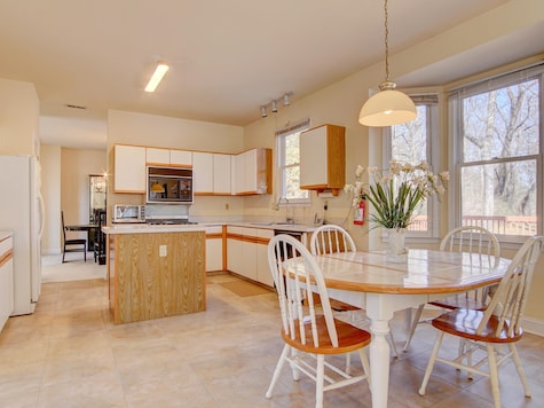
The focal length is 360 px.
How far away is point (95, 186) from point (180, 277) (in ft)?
20.8

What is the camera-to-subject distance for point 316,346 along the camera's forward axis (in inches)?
67.9

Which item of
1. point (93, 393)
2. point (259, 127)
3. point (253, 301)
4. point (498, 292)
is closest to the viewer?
point (498, 292)

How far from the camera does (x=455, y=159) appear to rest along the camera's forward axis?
144 inches

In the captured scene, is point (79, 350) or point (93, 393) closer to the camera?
point (93, 393)

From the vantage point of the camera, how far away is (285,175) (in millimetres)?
5430

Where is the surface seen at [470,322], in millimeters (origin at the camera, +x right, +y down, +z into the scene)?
(1128, 675, 2057)

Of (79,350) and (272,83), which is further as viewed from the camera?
(272,83)

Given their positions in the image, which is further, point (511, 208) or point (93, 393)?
point (511, 208)

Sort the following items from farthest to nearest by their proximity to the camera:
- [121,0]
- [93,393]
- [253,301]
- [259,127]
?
1. [259,127]
2. [253,301]
3. [121,0]
4. [93,393]

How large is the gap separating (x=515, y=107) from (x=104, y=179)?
333 inches

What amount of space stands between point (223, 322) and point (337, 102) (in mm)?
2807

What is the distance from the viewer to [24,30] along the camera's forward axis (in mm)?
3040

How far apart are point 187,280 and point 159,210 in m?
2.41

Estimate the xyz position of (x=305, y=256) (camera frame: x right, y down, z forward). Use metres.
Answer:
(0.15, 0.24, 1.67)

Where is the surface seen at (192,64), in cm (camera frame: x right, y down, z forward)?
(-84, -148, 382)

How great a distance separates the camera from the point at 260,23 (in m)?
2.98

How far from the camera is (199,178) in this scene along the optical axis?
5821mm

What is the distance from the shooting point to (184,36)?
319cm

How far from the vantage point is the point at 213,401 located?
6.58ft

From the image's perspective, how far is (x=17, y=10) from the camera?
108 inches

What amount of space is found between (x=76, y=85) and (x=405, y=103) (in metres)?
3.96

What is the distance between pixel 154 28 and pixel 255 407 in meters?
2.95
